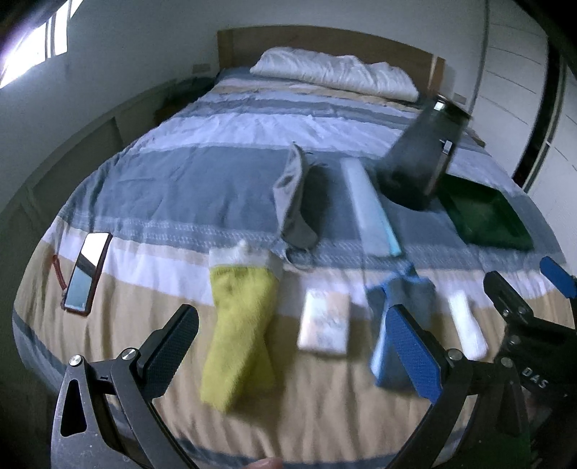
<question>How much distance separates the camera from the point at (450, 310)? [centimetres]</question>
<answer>26.6 centimetres.</answer>
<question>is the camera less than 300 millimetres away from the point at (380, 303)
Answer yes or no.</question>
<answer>yes</answer>
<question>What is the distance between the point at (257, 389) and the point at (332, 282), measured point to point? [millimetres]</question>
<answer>It's about 176 millimetres.</answer>
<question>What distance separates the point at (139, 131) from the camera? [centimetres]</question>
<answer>Roughly 122.0 centimetres from the viewpoint.</answer>
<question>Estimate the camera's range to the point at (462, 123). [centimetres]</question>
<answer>Around 24.5 centimetres.</answer>
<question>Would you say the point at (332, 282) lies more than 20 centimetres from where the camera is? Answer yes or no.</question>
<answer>yes</answer>
